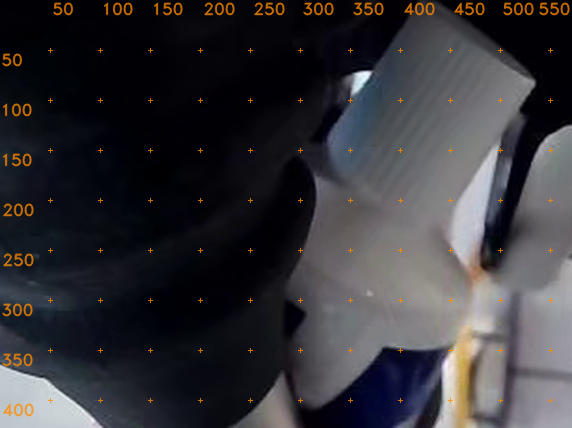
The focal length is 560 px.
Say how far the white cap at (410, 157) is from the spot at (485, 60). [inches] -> roughly 0.6 in
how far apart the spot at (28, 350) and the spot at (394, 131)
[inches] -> roughly 2.2 in
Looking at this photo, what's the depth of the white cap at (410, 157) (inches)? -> roughly 3.4 in
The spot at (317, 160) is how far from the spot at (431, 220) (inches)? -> roughly 0.8 in
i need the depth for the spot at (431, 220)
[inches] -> roughly 3.5 in
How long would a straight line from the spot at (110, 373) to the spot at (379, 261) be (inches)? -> roughly 1.7 in
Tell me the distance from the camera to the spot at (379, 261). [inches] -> roughly 3.5 in
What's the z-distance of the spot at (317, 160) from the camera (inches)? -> roughly 3.6 in
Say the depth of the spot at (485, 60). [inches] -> roughly 3.2 in
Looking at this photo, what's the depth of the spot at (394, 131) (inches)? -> roughly 3.4 in
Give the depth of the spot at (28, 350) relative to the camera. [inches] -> roughly 2.6 in
